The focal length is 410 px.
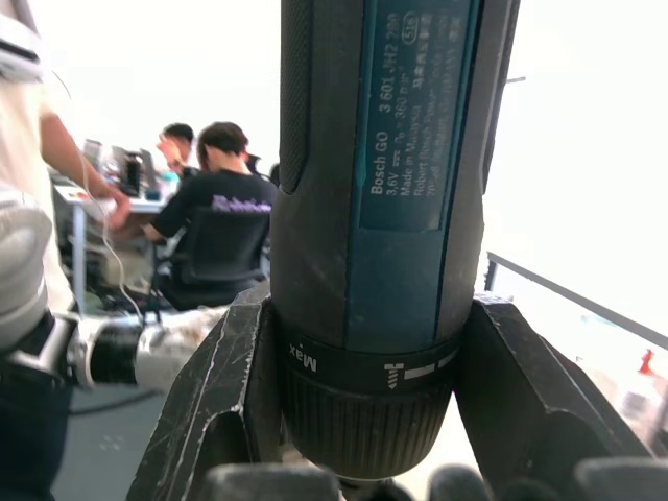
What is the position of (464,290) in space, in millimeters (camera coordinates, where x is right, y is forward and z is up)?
(23, 72, -8)

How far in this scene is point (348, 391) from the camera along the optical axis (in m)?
0.073

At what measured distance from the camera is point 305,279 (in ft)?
0.227

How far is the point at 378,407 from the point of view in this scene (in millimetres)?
74

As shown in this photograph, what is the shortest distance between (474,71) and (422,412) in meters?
0.060

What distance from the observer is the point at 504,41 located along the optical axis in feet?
0.197

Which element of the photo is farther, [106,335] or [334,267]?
[106,335]

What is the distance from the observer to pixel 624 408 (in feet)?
2.128

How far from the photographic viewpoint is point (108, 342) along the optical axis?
34.8 centimetres

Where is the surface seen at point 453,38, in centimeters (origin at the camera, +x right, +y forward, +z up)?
(1.6, 5.7, 2.9)

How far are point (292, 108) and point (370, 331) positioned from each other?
0.038m

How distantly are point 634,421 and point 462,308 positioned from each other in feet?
2.549

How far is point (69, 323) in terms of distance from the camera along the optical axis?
0.340 meters

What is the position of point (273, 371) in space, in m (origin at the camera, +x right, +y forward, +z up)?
(-0.012, 0.080, -0.024)

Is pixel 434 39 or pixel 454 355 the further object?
pixel 454 355

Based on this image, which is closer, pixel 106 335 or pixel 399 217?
pixel 399 217

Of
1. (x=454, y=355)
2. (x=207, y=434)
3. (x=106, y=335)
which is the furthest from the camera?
(x=106, y=335)

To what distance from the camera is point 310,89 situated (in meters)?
0.061

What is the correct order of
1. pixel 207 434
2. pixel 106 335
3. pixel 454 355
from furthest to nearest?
pixel 106 335 > pixel 454 355 > pixel 207 434

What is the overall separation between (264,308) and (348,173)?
0.033 meters

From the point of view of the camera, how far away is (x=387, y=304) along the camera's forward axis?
66 mm

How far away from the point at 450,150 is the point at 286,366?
50mm
